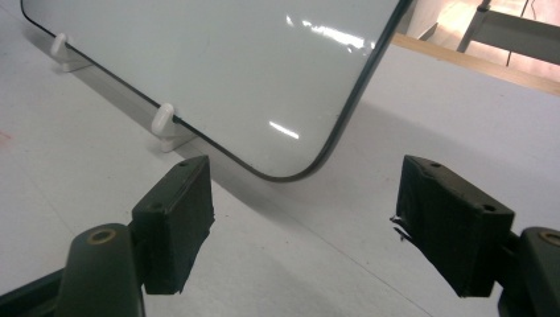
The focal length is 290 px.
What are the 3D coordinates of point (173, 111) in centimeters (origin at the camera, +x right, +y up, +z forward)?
(-7.3, 3.2, 19.8)

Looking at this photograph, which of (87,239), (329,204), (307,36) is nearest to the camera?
(87,239)

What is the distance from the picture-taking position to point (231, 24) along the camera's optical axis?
18.2 cm

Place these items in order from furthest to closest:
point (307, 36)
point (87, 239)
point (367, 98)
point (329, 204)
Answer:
1. point (367, 98)
2. point (329, 204)
3. point (307, 36)
4. point (87, 239)

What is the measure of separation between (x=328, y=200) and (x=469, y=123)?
0.169 meters

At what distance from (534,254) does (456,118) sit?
243mm

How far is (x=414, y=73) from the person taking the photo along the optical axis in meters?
0.321

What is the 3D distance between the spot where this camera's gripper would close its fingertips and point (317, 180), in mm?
93

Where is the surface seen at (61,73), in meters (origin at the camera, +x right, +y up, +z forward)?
(-0.218, 0.085, 0.285)

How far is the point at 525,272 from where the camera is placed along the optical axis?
0.060 meters

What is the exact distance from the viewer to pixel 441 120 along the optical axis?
263mm

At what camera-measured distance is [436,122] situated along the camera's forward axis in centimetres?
26.0

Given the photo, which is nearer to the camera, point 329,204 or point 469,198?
point 469,198

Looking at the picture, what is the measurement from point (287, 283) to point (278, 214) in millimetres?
43

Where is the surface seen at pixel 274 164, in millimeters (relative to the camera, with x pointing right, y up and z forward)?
(-3, -4, 164)

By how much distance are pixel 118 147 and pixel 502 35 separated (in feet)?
5.785

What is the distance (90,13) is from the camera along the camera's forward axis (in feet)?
0.832

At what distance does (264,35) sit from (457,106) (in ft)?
0.705

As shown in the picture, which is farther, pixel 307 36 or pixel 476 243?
pixel 307 36

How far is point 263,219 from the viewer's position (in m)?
0.178

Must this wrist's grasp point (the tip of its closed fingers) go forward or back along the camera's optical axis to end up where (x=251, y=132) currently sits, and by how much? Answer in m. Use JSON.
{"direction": "forward", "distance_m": 0.059}

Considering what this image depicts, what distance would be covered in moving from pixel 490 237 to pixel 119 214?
18.4 cm

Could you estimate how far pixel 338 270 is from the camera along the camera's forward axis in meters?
0.158

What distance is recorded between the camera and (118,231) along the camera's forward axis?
0.066m

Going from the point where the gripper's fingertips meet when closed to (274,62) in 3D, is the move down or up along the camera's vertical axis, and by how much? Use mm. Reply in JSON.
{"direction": "up", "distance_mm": 62}

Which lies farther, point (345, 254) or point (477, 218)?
point (345, 254)

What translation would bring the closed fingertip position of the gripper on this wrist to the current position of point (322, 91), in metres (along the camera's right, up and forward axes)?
(0.014, 0.042, 0.041)
